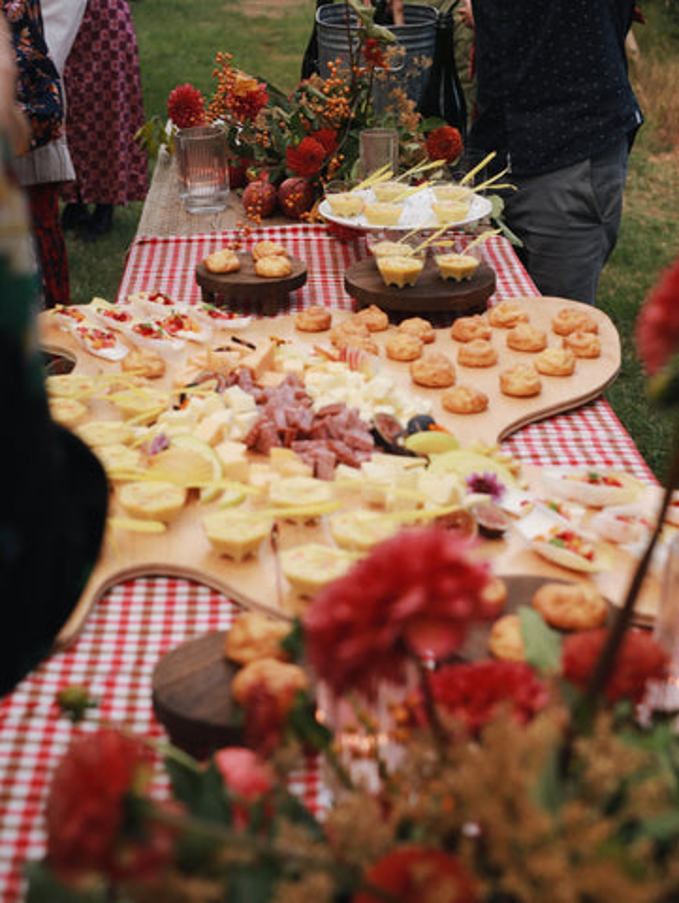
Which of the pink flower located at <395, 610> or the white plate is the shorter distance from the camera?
The pink flower, I think.
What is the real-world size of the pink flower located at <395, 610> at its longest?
Estimated 0.13 metres.
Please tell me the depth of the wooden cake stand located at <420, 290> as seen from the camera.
Depth: 2.22 metres.
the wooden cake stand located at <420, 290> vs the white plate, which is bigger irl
The white plate comes out bigger.
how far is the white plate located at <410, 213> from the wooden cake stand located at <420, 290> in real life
They're about 0.26 metres apart.
